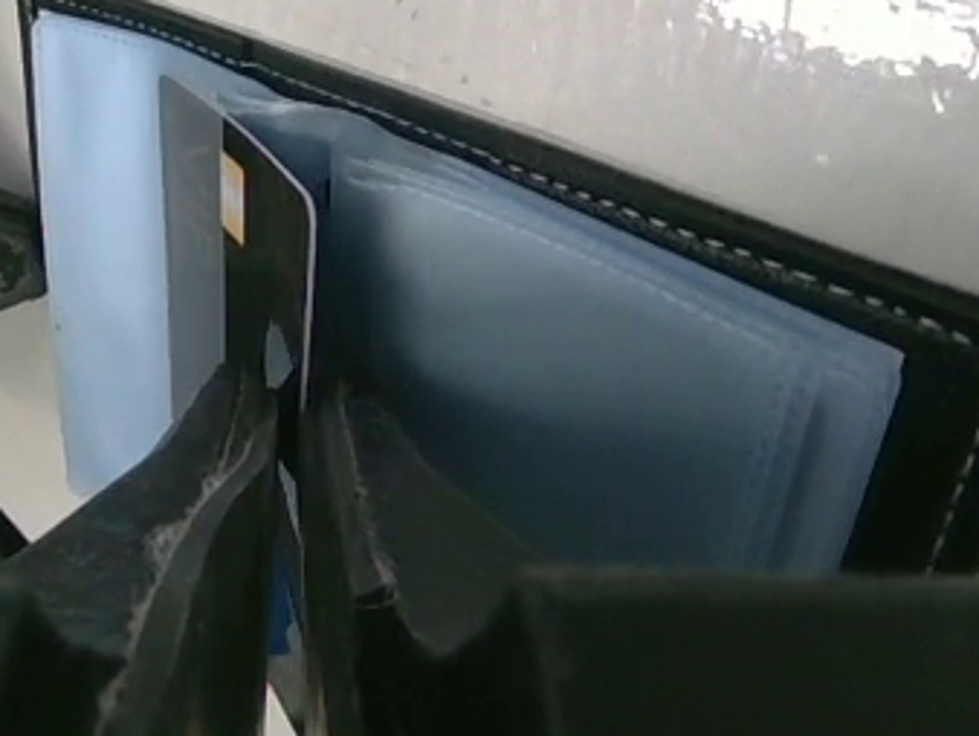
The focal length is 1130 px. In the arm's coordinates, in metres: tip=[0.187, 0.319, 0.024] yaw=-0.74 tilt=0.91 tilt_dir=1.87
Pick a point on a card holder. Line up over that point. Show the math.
Card holder: at (661, 378)
Going straight down, the gripper lands at: (390, 362)
Error right in the picture ≈ 0.044 m
Error up in the picture ≈ 0.020 m
Picture right, in the arm's axes = (cos(yaw), sin(yaw)) = (cos(-0.74), sin(-0.74)) = (0.738, -0.674)
Picture up, in the arm's axes = (-sin(yaw), cos(yaw)) = (0.674, 0.738)
Move = error right * picture right + error up * picture up = 0.044 * (0.738, -0.674) + 0.020 * (0.674, 0.738) = (0.046, -0.015) m
Goal = tip + move = (0.187, 0.319) + (0.046, -0.015) = (0.233, 0.304) m
Length of the move = sqrt(0.046^2 + (-0.015)^2) = 0.048 m
Lined up already (within 0.02 m)? 0.048 >= 0.02, so no
